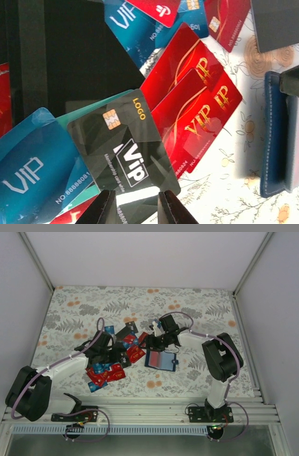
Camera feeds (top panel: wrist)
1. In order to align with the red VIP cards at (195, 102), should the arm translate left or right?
right
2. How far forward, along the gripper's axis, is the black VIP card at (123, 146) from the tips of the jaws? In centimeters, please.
approx. 5.3 centimeters
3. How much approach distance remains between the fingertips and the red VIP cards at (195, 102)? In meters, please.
approx. 0.090 meters
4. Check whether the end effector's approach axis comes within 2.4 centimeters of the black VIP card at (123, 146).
yep
